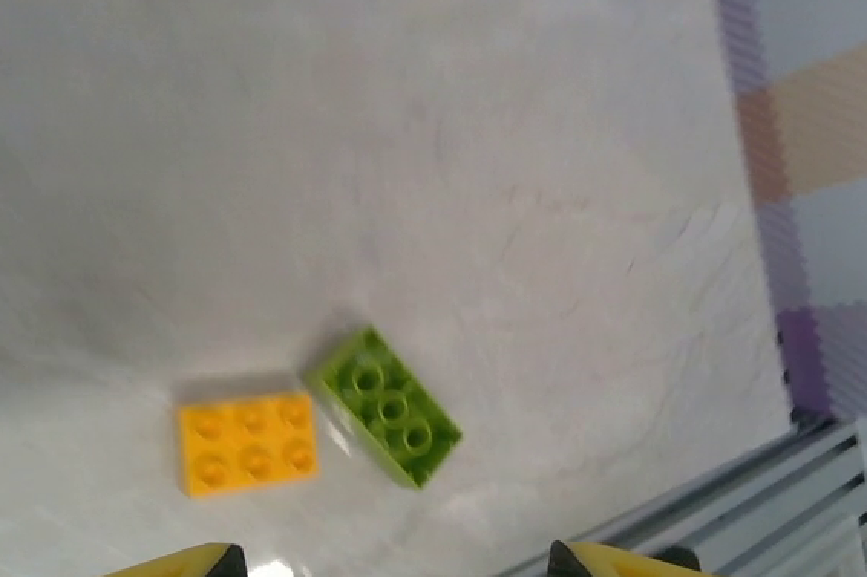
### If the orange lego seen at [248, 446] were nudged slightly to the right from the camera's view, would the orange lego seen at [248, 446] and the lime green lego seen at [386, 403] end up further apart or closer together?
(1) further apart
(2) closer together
2

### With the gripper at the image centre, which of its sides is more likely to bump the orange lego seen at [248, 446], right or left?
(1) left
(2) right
1

